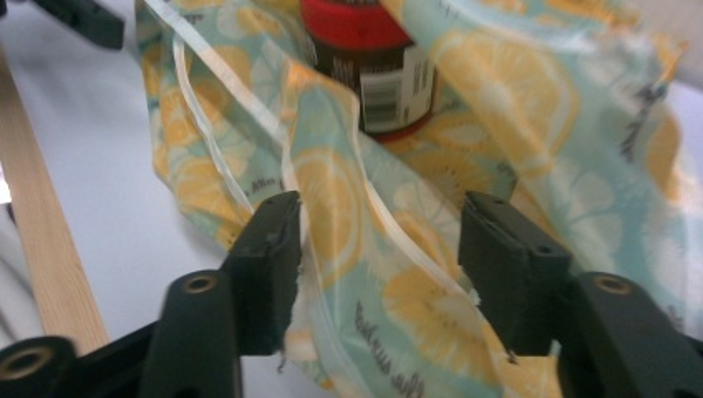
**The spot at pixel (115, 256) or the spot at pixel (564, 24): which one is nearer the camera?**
spot at pixel (564, 24)

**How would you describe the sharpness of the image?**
The image is somewhat soft, with noticeable blur in places.

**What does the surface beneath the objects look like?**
The surface is plain and white, with a light wooden strip visible on the left.

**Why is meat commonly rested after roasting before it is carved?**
Resting allows the juices to settle within the meat, so that less is lost when it is carved.

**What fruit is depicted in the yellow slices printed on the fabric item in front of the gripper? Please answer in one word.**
Citrus

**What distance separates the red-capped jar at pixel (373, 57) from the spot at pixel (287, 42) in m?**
0.046

